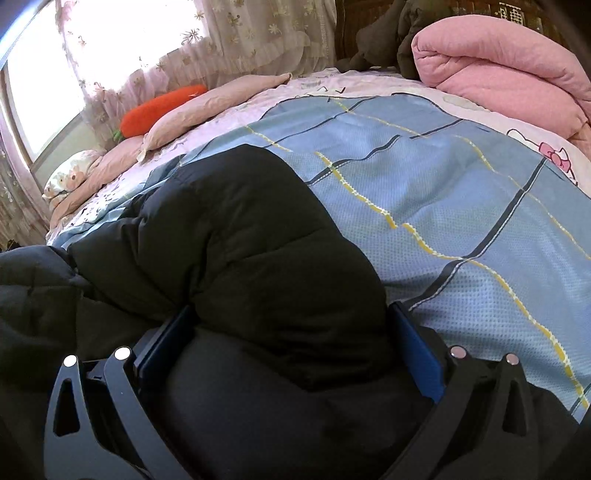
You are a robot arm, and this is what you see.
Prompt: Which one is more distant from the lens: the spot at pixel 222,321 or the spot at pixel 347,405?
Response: The spot at pixel 222,321.

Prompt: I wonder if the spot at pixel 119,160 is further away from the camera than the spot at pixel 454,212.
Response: Yes.

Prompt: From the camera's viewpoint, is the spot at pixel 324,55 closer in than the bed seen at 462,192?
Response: No.

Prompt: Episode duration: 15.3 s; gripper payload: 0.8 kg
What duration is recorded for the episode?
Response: 15.3 s

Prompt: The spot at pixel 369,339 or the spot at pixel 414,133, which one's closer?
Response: The spot at pixel 369,339.

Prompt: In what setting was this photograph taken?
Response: The photograph was taken in a bedroom beside a window with patterned curtains.

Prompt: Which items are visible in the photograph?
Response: Black padded fabric, bed, blue cover, pillows, pink folded bedding, curtains, window

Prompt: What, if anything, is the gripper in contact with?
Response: The gripper is in contact with a black, padded piece of fabric.

